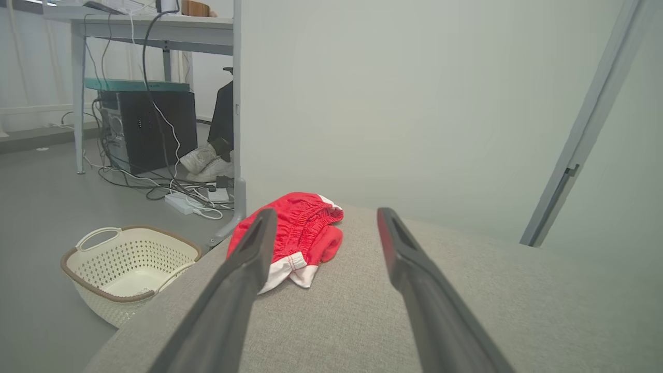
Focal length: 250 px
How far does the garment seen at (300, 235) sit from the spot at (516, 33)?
70.8cm
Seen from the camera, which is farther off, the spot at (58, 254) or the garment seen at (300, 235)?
The spot at (58, 254)
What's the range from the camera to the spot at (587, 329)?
28.1cm
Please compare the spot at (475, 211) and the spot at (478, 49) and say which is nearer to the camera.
The spot at (478, 49)
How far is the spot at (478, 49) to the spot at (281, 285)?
72.2cm
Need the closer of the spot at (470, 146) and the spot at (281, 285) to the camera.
The spot at (281, 285)
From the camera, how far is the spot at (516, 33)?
59.3cm
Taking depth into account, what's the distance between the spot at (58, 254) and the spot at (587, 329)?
136.4cm
